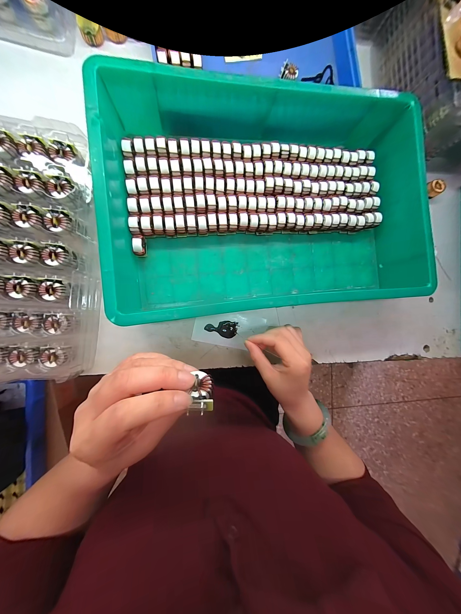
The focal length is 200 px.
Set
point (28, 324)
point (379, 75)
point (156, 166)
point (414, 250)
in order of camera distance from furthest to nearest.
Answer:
point (379, 75)
point (414, 250)
point (156, 166)
point (28, 324)

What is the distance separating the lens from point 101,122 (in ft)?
0.70

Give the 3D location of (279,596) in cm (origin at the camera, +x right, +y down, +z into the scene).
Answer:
(3.1, 18.3, 12.4)

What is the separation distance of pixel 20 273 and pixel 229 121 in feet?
1.13

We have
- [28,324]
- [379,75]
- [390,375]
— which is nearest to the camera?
[28,324]

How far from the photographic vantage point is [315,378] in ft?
3.74

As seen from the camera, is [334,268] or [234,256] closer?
[234,256]

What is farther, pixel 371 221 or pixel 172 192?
pixel 371 221

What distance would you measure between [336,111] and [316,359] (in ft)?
1.27

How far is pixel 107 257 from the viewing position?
20.8 centimetres

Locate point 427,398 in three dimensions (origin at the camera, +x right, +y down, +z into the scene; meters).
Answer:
(1.285, 0.599, 1.278)

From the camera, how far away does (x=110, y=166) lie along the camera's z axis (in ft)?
0.74

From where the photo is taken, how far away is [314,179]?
1.021 ft

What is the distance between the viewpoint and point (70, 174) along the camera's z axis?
0.768 ft

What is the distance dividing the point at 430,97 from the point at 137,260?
49.5 centimetres

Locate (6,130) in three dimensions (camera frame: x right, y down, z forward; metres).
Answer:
(-0.257, -0.203, 0.226)

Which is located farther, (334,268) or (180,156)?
(334,268)

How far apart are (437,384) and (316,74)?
71.46 inches

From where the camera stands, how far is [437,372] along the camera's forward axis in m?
1.31

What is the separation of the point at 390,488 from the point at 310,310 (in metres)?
1.65

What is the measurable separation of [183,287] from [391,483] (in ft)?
5.95

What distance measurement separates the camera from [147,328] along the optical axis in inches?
11.39

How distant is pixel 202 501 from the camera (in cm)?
17.4
